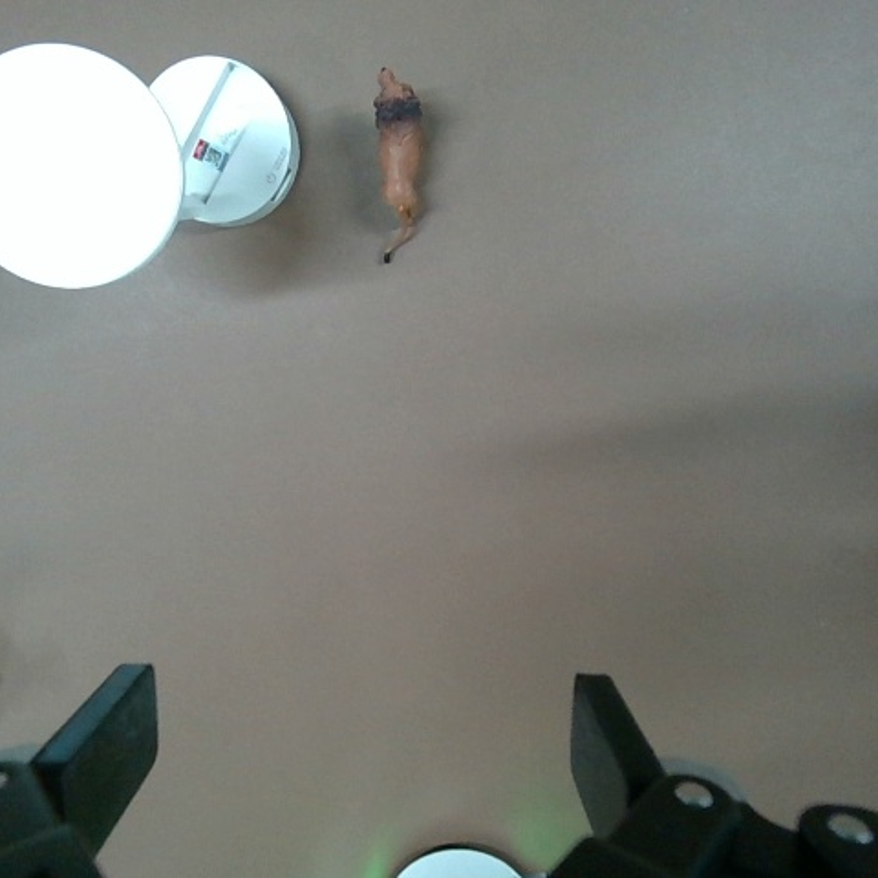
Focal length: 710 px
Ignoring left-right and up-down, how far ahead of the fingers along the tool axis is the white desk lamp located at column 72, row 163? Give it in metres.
0.209 m.
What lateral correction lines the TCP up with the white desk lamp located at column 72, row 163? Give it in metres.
That's 0.161 m to the left.
